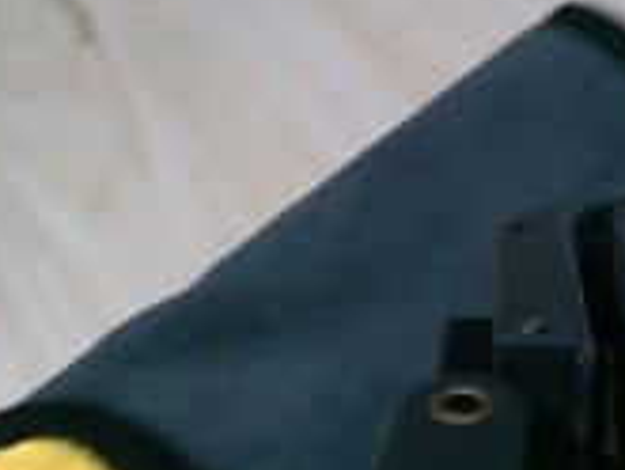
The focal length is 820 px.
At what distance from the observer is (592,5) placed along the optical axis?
0.688ft

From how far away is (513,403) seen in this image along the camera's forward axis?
7.0 cm

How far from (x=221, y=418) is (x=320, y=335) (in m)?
0.02

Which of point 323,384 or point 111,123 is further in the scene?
point 111,123

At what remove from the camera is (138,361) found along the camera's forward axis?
0.587 ft

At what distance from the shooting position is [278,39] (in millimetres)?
241

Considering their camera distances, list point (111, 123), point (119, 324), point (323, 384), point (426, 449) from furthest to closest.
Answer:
1. point (111, 123)
2. point (119, 324)
3. point (323, 384)
4. point (426, 449)

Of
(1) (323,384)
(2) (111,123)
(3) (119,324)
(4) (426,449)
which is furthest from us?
(2) (111,123)

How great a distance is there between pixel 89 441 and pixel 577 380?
0.11 metres

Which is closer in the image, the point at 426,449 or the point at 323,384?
the point at 426,449

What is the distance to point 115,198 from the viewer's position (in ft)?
0.73

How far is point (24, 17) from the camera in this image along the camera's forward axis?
11.25 inches

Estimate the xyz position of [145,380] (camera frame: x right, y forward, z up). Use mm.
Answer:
(-32, 177, -29)

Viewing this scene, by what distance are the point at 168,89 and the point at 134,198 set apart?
3.8 centimetres

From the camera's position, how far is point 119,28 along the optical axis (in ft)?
0.88

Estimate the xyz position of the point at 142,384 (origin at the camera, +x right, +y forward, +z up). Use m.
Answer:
(-0.032, 0.176, -0.030)

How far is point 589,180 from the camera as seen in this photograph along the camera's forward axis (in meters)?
0.17

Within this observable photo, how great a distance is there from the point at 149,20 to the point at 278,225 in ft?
0.36

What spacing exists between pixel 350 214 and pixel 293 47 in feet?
0.25

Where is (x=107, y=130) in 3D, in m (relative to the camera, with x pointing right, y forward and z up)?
(-0.053, 0.241, 0.028)

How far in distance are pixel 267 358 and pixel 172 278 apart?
1.64 inches

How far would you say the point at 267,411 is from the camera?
164mm
